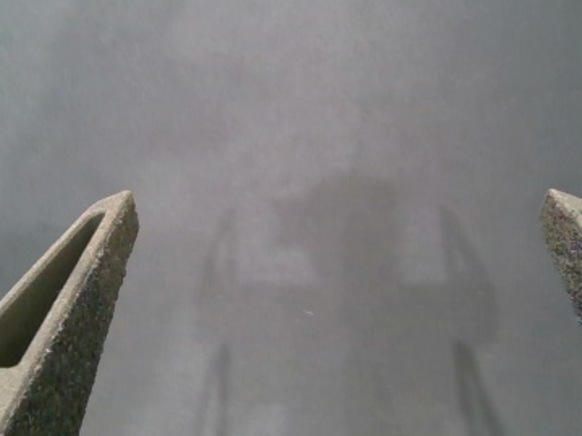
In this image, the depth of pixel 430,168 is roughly 256mm.
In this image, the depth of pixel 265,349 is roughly 226mm.
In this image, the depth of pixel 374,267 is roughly 238mm.
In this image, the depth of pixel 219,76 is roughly 286mm.
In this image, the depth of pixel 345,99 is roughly 275mm.
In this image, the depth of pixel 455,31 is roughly 289mm.
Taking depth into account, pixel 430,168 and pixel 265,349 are 117mm apart.
